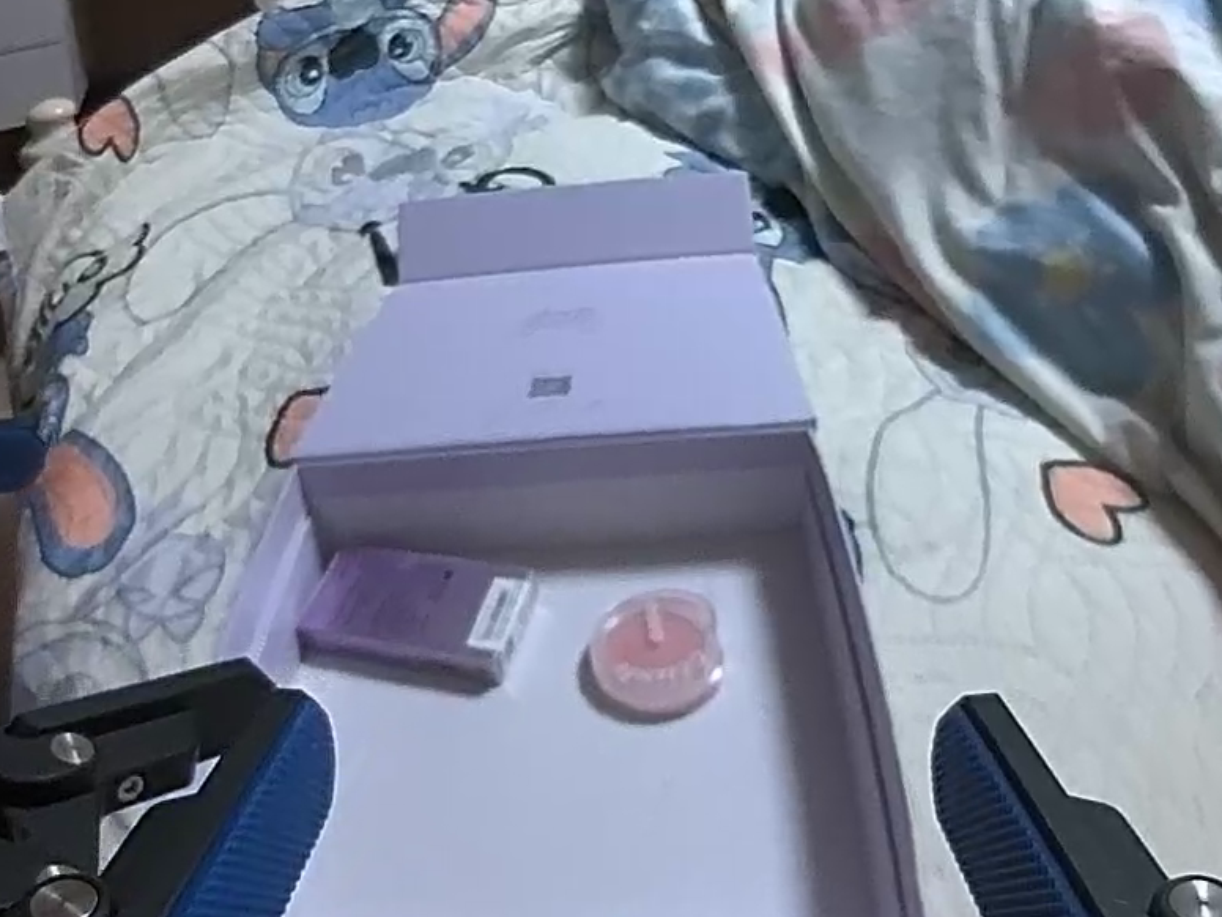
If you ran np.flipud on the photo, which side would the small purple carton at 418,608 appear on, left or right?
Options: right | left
left
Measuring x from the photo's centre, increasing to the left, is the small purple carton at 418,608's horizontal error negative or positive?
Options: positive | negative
positive
